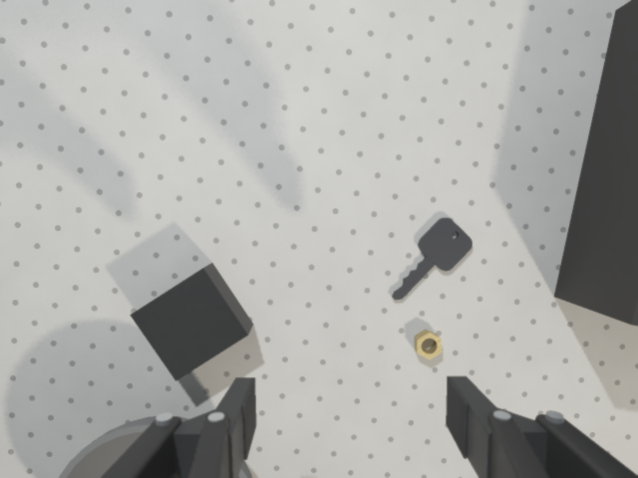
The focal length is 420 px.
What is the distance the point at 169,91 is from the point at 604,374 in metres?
0.28

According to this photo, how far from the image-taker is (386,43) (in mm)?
218

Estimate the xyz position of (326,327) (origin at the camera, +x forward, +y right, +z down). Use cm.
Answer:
(22.8, 0.4, 4.7)

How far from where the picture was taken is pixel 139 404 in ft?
0.75

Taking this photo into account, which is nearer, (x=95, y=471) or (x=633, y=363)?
(x=95, y=471)

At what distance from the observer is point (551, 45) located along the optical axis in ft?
0.72

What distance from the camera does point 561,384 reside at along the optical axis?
23.4 centimetres

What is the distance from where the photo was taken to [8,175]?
8.57 inches

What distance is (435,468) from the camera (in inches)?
9.28

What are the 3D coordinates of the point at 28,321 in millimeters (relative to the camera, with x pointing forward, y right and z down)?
(223, -153, 43)

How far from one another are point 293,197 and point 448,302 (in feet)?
0.33

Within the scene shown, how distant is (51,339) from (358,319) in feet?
0.53

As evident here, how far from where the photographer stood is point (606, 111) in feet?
0.70

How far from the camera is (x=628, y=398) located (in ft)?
0.77

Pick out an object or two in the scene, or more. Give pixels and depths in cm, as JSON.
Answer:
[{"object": "key", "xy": [437, 252], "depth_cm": 22.4}, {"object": "block", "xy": [193, 322], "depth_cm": 20.5}, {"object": "nut", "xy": [431, 351], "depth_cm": 22.7}]

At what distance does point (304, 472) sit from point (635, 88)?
0.25 metres

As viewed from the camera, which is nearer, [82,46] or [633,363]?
[82,46]
